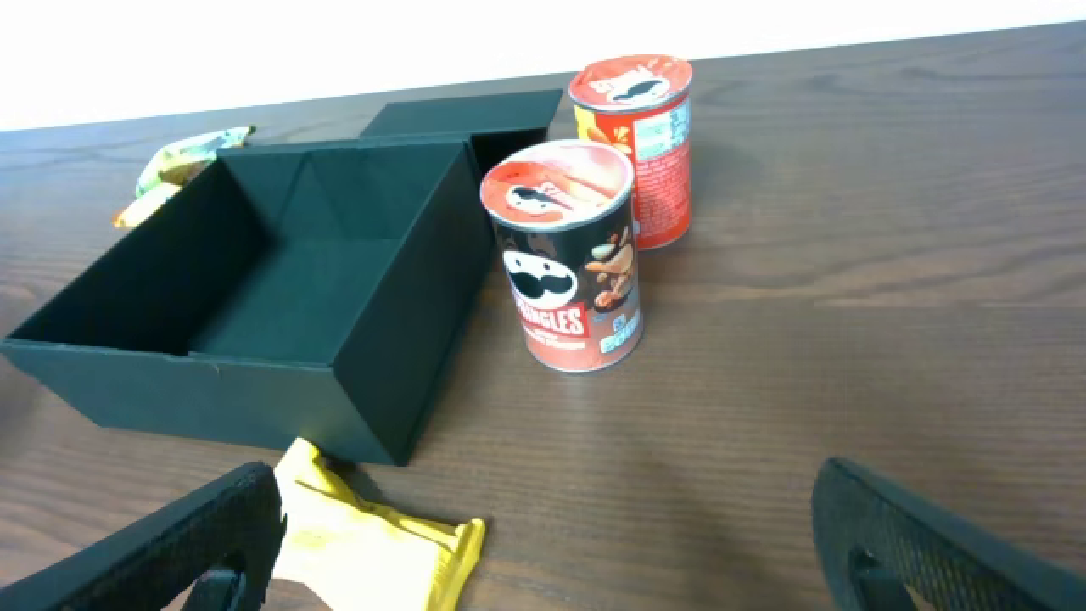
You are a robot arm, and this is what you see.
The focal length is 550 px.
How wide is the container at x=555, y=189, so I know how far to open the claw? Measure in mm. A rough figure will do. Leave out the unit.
62
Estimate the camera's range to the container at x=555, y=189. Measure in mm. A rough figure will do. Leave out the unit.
250
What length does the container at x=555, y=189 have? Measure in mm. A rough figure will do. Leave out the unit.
117
